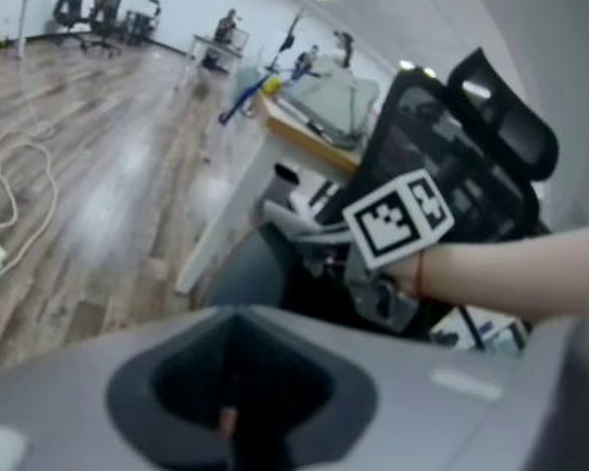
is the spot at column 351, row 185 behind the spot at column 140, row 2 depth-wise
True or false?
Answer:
false
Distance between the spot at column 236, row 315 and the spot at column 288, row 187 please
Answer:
approx. 57.1 inches
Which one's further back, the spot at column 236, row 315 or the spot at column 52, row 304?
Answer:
the spot at column 52, row 304
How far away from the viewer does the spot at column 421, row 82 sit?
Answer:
approx. 15.8 inches
